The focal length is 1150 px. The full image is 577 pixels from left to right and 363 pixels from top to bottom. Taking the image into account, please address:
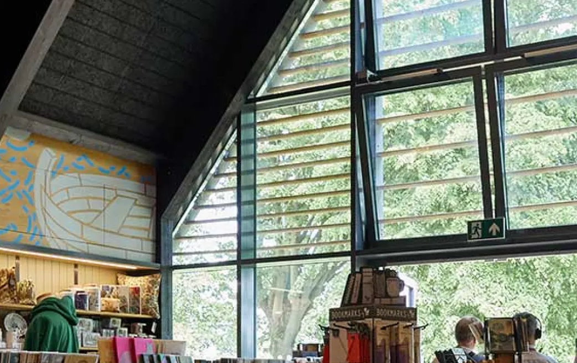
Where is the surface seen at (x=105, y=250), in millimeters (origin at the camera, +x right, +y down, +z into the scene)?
(-1760, 661, 11225)

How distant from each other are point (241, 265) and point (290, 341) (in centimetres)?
91

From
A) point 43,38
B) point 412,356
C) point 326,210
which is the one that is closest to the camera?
point 412,356

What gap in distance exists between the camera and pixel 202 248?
11862mm

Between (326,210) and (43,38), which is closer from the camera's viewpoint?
(43,38)

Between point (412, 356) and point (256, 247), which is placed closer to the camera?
point (412, 356)

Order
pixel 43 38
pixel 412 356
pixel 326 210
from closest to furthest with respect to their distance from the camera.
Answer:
pixel 412 356 → pixel 43 38 → pixel 326 210

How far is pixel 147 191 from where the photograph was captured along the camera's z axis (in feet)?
39.0

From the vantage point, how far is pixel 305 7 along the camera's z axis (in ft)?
37.5

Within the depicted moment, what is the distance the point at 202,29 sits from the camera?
37.1ft

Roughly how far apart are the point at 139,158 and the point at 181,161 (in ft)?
1.46

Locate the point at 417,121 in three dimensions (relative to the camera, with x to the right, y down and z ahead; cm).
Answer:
(120, -56, 1062)

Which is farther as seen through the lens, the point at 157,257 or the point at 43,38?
the point at 157,257

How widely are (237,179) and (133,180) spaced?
41.5 inches

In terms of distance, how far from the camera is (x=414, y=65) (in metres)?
10.7

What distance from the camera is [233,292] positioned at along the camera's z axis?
1164cm

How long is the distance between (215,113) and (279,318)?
217 centimetres

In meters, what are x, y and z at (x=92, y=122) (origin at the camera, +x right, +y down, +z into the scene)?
(-1.87, -0.56, 11.09)

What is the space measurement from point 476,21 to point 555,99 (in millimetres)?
1074

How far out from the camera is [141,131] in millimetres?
11641

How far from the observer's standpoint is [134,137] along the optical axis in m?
11.6

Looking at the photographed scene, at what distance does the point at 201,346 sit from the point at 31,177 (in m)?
2.54

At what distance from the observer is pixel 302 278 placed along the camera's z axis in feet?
37.0
